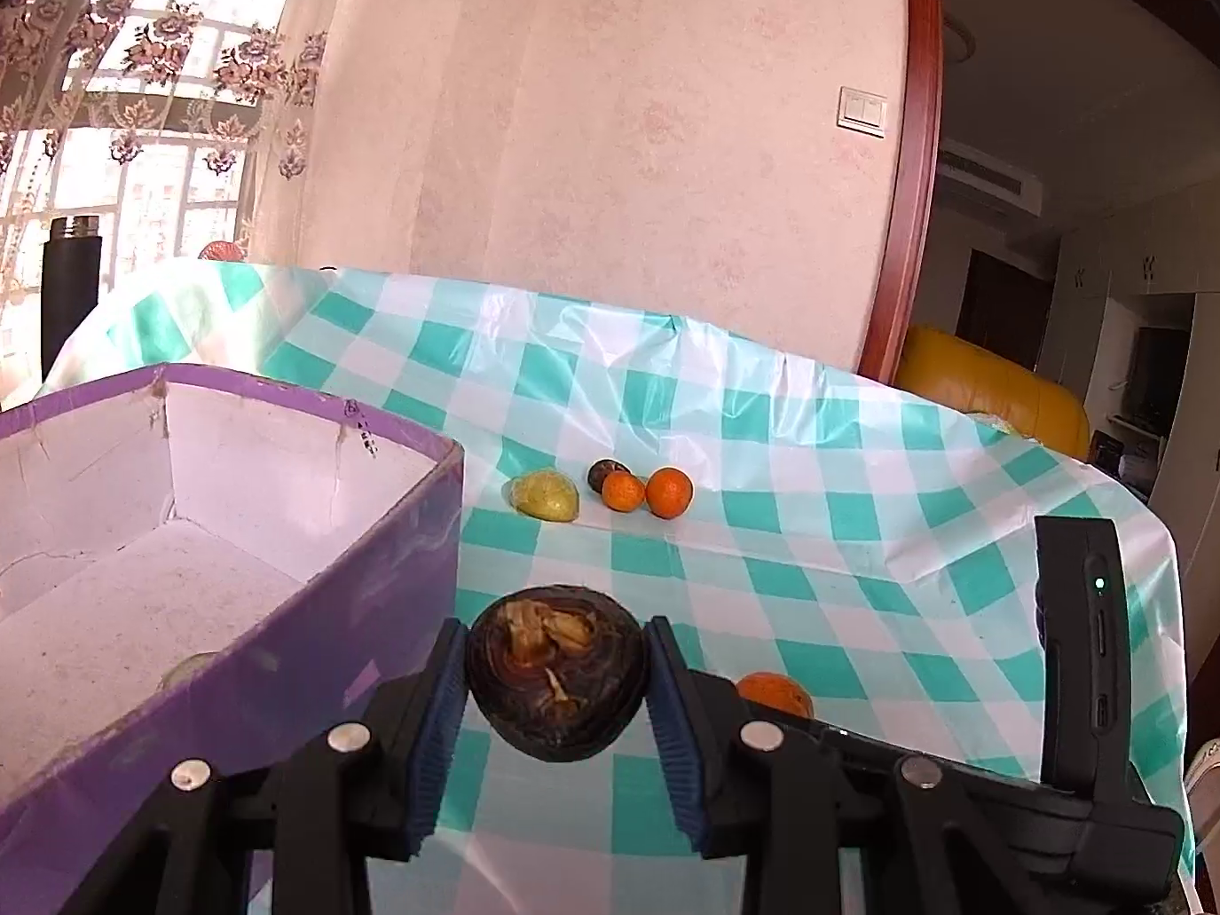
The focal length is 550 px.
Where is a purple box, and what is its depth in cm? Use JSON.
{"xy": [109, 530], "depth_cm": 27.3}
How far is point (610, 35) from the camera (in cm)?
80.4
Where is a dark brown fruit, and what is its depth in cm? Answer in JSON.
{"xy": [558, 662], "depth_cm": 10.9}
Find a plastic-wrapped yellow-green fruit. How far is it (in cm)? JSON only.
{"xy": [543, 494], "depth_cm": 44.5}
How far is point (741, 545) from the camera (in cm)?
46.2
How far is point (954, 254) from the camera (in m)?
3.219
